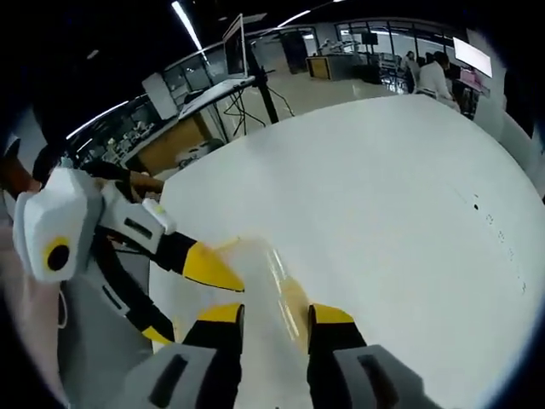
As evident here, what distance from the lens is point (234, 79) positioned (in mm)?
505

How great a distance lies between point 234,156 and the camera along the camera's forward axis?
0.423 m

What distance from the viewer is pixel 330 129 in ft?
1.250

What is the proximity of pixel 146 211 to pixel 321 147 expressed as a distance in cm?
33.7

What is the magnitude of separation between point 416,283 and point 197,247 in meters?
0.225

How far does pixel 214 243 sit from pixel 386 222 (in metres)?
0.256

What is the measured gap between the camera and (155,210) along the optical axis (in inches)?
3.83

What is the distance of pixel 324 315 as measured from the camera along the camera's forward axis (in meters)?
0.089

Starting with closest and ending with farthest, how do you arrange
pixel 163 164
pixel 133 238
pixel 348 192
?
pixel 133 238 → pixel 348 192 → pixel 163 164

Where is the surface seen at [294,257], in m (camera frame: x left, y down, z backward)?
(-0.025, 0.051, -0.220)

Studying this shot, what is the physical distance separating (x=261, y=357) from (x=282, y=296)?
0.256ft

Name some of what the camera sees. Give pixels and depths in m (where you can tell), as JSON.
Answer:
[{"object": "monitor", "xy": [232, 47]}, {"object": "blurred container", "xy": [255, 260], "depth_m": 0.233}]

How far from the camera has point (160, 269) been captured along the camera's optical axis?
0.273m

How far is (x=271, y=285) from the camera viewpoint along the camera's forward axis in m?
0.205

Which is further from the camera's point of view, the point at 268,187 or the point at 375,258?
the point at 268,187

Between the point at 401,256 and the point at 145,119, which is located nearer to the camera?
the point at 401,256

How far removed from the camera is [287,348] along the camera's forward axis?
0.155 meters

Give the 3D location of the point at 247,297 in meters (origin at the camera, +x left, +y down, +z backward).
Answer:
(0.033, 0.100, -0.204)
